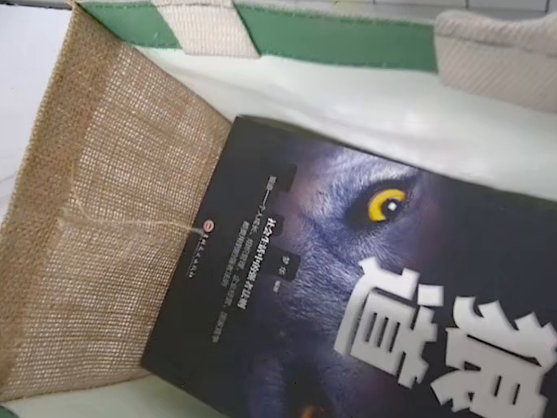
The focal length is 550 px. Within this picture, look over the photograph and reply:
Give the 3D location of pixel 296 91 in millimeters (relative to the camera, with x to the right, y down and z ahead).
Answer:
(8, -50, 245)

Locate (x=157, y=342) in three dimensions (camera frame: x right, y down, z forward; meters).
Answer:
(-0.072, 0.073, 0.328)

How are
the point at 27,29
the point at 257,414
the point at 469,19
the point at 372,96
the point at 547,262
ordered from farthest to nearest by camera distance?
the point at 27,29, the point at 257,414, the point at 547,262, the point at 372,96, the point at 469,19

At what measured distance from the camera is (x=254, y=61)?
0.229m

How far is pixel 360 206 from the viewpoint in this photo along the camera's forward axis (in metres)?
0.291

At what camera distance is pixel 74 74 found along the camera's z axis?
238 millimetres

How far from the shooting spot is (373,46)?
187 mm

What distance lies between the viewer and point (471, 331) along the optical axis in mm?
266

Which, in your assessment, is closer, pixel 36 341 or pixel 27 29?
pixel 36 341

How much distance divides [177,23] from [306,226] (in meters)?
0.130

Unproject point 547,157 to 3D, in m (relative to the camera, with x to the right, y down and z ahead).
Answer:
(0.101, -0.019, 0.207)

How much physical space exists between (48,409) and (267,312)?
0.118m

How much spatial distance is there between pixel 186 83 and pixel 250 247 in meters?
0.094

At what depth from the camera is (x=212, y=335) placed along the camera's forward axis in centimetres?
31.9

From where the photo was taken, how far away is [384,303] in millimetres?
285

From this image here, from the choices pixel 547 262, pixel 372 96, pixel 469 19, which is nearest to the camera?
pixel 469 19

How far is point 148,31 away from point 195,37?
27 mm

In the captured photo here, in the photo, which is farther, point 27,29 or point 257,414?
point 27,29

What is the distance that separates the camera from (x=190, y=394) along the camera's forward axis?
0.319 meters

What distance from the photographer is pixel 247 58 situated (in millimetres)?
229

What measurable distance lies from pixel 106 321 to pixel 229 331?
6.8cm

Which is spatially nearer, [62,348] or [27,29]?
[62,348]

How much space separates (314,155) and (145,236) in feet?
0.342
